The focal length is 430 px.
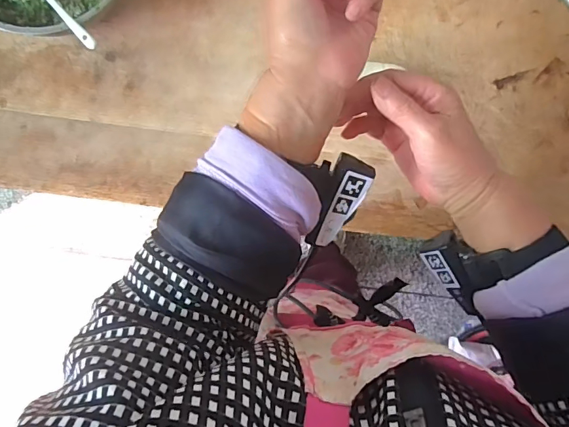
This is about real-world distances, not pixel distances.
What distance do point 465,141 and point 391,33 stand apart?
38.0 cm

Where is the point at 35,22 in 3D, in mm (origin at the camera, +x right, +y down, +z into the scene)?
(-301, -231, 503)

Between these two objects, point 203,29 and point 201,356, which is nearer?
point 201,356

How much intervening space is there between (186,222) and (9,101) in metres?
0.43

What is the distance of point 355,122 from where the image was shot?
0.36 meters

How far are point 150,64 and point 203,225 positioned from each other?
0.38 meters

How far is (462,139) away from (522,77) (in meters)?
0.41

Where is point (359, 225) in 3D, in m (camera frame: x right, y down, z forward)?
(0.100, 0.015, 0.593)

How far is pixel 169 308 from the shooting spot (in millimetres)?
271

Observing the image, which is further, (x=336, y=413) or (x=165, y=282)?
(x=165, y=282)

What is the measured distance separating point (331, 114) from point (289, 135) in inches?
1.36

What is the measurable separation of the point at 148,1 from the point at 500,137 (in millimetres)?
524

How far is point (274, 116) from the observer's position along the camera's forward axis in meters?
0.29

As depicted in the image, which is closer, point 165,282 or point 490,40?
point 165,282

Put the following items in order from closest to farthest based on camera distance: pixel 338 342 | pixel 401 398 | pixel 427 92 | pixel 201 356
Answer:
pixel 401 398
pixel 201 356
pixel 338 342
pixel 427 92

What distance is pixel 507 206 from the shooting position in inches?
12.43

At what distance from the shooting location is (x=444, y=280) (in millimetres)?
378

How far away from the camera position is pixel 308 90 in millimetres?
284

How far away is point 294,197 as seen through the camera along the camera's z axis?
0.28 m

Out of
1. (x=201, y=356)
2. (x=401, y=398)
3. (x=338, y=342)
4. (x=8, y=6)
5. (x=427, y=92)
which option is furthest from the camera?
(x=8, y=6)

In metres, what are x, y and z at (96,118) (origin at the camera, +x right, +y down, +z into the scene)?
(-0.250, -0.127, 0.561)

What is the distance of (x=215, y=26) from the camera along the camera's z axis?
0.58 meters

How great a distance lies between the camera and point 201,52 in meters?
0.58
